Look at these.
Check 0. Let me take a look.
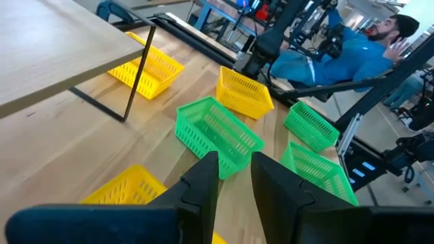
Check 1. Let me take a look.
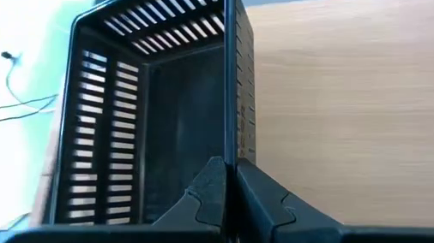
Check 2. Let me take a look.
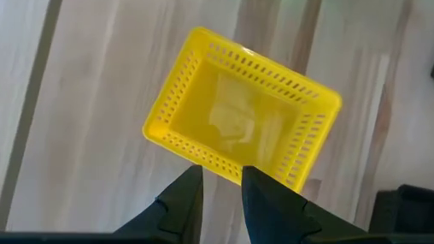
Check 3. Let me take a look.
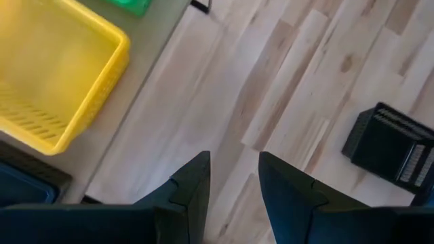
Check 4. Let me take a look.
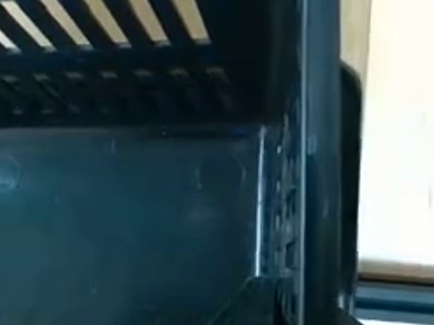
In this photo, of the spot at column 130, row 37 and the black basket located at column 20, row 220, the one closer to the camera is the spot at column 130, row 37.
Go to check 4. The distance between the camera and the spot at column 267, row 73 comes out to 13 cm.
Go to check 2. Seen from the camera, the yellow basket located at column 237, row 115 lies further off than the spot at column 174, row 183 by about 22 cm.
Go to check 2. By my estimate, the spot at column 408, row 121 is 32 cm from the camera.
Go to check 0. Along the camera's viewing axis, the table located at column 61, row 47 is 22 cm out.
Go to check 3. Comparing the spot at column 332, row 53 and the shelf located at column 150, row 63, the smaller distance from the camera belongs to the shelf located at column 150, row 63.
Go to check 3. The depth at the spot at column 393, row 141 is 42 cm.
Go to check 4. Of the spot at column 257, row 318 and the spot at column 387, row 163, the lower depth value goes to the spot at column 257, row 318.
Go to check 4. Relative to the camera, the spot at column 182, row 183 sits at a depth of 17 cm.
